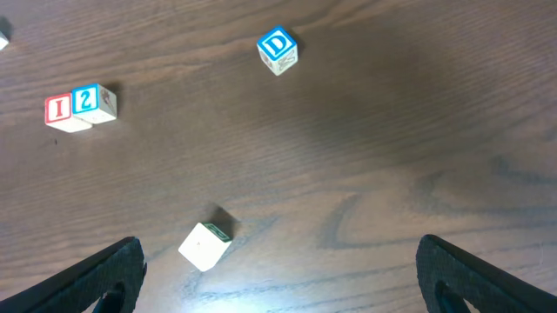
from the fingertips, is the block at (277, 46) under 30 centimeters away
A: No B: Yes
B: Yes
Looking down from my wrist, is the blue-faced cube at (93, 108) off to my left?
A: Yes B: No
A: Yes
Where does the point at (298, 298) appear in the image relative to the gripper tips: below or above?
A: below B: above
A: below
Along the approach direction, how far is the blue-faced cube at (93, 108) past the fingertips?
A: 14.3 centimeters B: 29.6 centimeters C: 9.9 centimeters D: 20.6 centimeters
D: 20.6 centimeters
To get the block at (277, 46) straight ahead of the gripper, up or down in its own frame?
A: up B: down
A: up
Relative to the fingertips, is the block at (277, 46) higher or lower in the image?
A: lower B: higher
B: higher
